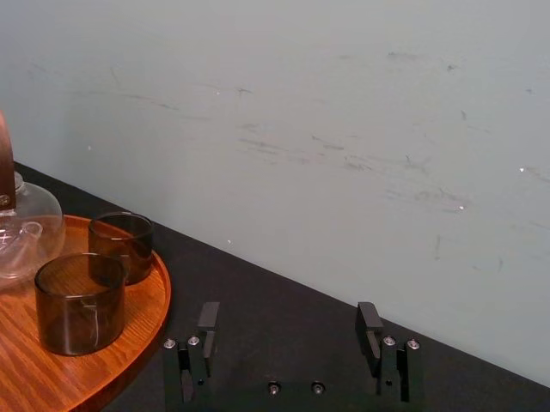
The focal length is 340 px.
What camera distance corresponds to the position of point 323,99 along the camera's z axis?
39.3cm

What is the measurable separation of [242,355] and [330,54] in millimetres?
331

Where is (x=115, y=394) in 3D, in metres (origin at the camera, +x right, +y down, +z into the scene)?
(-0.121, 0.138, 0.252)

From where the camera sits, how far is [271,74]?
1.347ft

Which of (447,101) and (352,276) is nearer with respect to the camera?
(447,101)

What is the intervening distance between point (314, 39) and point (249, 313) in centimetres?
31.8

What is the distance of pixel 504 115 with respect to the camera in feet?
1.066

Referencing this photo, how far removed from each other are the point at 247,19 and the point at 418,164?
0.267 meters

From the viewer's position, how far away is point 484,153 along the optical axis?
1.116 feet

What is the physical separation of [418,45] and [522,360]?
364 mm

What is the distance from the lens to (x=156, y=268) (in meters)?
0.407

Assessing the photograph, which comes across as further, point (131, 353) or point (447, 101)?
point (447, 101)

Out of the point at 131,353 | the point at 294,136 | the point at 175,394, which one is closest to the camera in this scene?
the point at 175,394

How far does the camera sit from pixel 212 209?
50.1 cm

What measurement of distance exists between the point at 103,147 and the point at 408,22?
19.22 inches

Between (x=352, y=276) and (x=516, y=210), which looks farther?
(x=352, y=276)

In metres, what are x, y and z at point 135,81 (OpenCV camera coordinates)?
(-0.211, -0.194, 0.502)

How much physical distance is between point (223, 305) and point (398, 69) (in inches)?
12.59

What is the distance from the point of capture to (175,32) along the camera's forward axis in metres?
0.452

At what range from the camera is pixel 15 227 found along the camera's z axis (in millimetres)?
309

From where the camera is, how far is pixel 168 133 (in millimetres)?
500

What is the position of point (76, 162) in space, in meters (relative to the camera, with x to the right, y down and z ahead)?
(-0.361, -0.088, 0.604)

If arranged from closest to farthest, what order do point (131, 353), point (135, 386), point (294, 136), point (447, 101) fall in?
point (135, 386)
point (131, 353)
point (447, 101)
point (294, 136)
